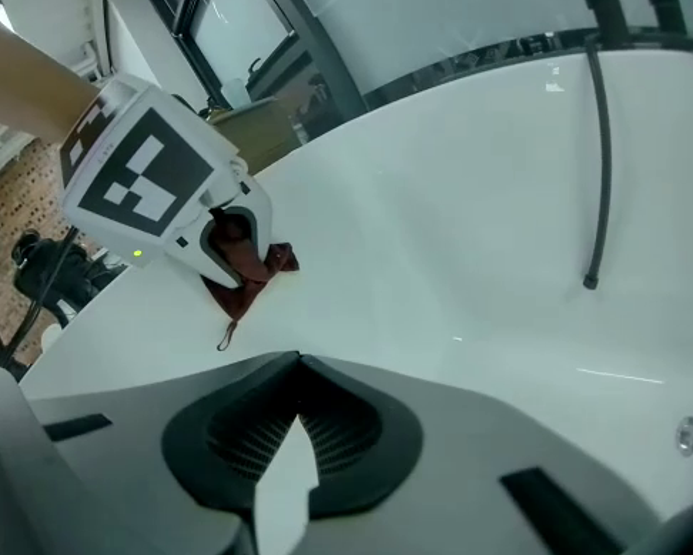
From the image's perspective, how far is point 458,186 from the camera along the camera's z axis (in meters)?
0.284

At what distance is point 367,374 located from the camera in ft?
0.287

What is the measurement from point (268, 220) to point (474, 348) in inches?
16.36

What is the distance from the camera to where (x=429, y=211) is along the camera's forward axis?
1.072 ft

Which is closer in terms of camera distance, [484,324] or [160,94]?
[160,94]

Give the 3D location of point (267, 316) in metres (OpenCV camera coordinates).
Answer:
(-0.095, 0.049, 0.250)

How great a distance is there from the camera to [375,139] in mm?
303

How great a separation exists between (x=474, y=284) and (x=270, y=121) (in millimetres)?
651

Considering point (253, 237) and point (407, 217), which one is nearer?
point (253, 237)

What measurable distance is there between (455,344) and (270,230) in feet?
1.268

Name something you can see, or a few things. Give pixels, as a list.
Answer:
- black hose (606, 157)

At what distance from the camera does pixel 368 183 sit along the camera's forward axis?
0.331 metres

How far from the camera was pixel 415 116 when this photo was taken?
258 millimetres

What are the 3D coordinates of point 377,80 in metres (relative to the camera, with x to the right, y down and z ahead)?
(0.141, -0.695, 0.594)

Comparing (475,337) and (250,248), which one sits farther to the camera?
(475,337)

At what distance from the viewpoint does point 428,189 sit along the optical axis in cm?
30.8

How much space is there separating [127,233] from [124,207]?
0.052 feet

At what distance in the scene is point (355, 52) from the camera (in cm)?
53.2
